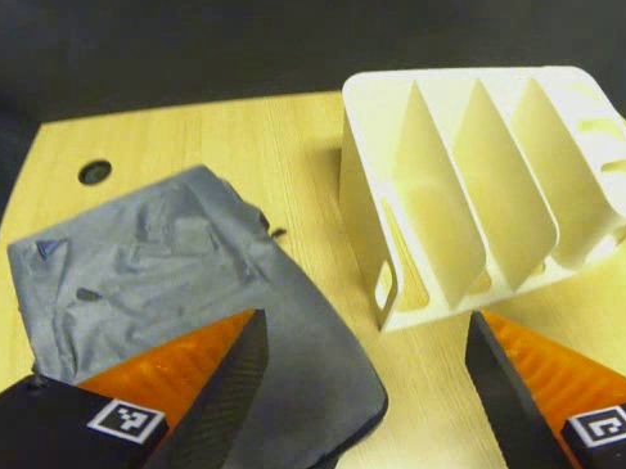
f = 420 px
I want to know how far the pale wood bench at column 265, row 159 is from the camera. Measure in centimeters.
58.3 cm
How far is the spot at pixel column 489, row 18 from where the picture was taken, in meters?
0.552 m
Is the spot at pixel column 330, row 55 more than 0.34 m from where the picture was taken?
Yes
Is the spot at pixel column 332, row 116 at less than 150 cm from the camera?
Yes
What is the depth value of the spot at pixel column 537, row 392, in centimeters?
9.1 cm
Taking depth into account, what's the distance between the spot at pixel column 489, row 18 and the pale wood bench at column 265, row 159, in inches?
18.2 in
